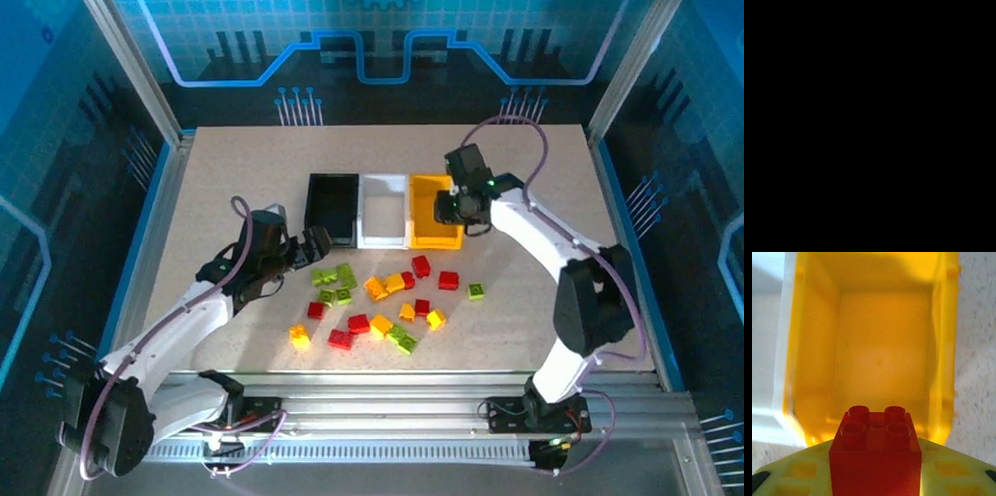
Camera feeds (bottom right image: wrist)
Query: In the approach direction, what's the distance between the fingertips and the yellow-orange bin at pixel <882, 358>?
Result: 13.2 centimeters
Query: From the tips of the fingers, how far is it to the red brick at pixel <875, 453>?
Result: 2.7 centimeters
